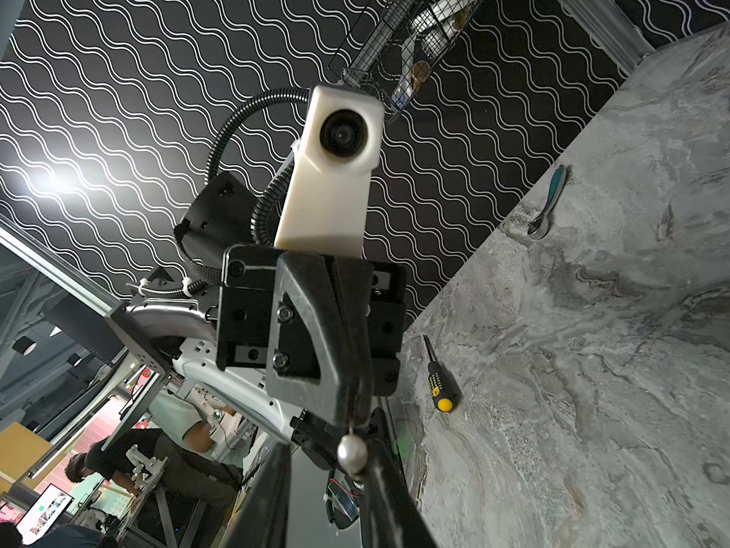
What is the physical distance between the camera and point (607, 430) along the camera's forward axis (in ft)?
1.007

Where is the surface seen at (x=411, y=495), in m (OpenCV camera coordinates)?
(0.010, 0.045, 0.074)

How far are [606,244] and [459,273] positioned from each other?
283 millimetres

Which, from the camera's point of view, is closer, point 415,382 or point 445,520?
point 445,520

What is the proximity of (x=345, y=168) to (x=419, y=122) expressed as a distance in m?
0.598

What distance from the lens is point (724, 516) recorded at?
22.9cm

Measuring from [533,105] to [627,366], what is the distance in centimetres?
55.3

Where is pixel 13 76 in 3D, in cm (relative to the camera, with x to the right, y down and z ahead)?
(-69.2, -36.3, 57.5)

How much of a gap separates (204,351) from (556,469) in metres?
0.415

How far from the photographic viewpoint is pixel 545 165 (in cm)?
73.2

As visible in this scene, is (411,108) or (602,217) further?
(411,108)

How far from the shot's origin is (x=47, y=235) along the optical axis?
0.654 m

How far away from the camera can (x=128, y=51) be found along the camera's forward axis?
58.6 centimetres

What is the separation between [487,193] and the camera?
741 millimetres

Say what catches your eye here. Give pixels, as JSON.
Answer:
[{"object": "pearl earring", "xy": [352, 451]}]

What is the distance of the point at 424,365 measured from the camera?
59.4 centimetres

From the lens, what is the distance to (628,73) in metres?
0.687
